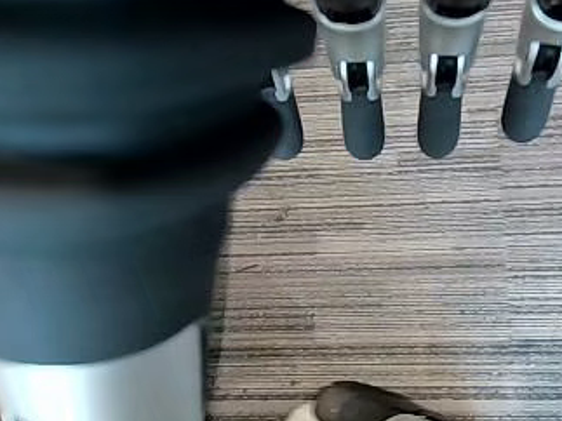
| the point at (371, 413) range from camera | 0.549 metres |
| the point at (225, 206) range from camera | 0.069 metres |
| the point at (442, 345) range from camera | 0.570 metres |
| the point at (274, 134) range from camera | 0.070 metres |
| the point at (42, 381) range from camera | 0.071 metres |
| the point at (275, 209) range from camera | 0.669 metres |
